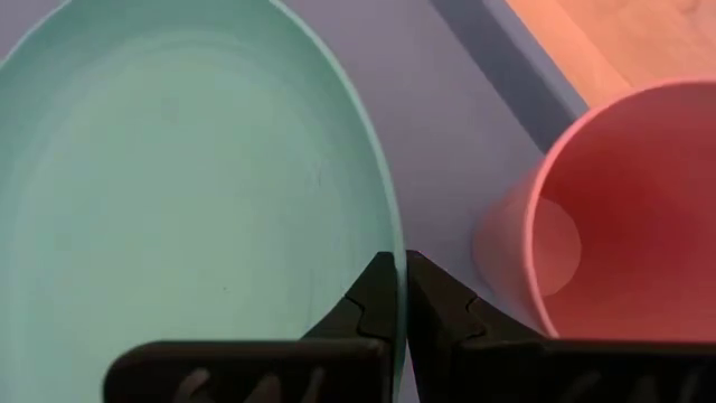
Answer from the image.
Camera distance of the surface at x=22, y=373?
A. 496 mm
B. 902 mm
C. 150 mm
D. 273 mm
C.
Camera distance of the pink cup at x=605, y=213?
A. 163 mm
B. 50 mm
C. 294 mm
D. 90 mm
A.
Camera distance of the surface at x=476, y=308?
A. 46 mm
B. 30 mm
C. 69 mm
C.
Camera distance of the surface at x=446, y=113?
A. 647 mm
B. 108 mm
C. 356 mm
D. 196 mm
D.
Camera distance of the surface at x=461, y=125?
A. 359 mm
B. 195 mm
B.
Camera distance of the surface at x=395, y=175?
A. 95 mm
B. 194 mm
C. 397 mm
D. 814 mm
B.
